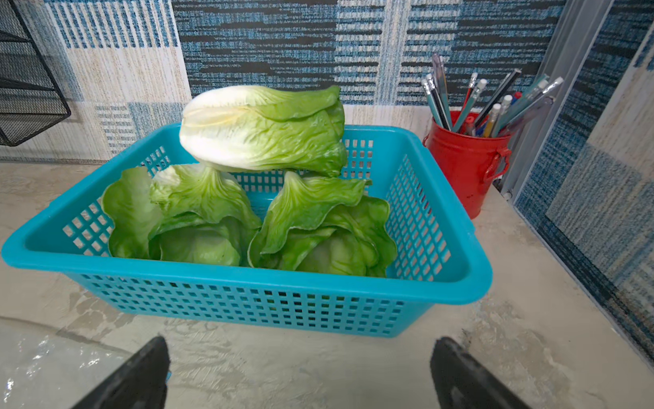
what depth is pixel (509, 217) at 40.8 centimetres
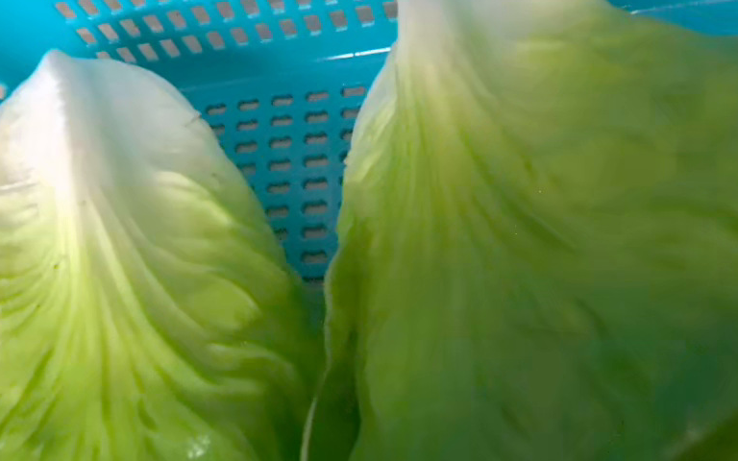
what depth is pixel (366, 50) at 26.0 centimetres
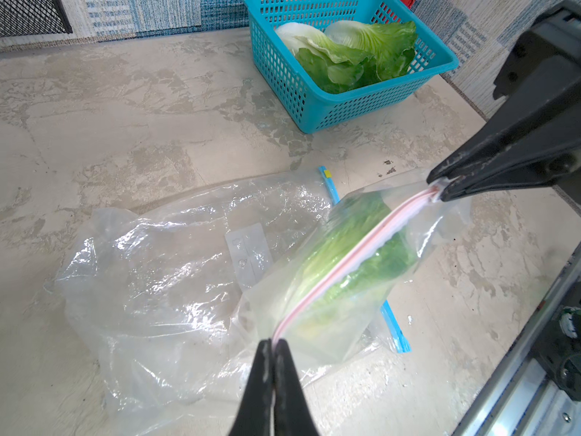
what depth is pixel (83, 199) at 28.0 centimetres
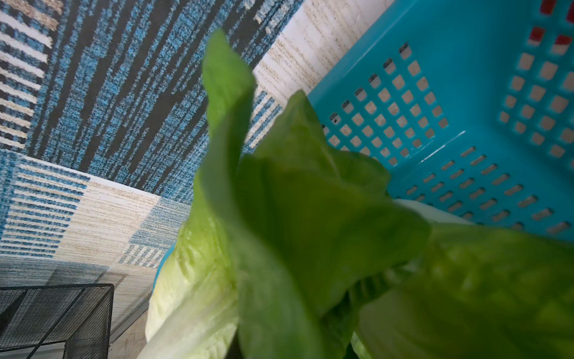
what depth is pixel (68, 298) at 38.8 centimetres
